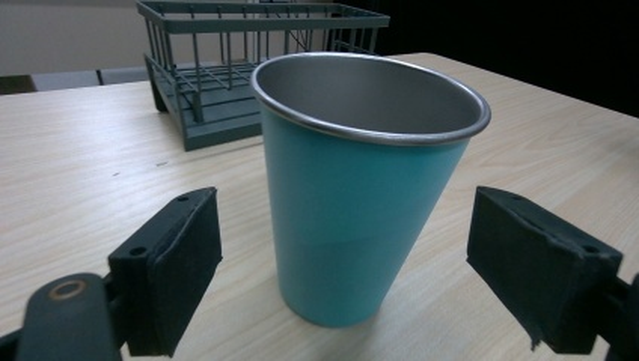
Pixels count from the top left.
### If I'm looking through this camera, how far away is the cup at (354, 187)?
About 10.3 centimeters.

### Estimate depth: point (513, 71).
About 111.4 centimeters.

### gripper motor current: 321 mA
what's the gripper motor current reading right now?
the gripper motor current is 321 mA.

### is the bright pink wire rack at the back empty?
the rack's dark grey-green, not pink

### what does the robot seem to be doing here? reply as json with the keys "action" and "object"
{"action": "grasp", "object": "teal cup"}

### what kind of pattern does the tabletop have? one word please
woodgrain

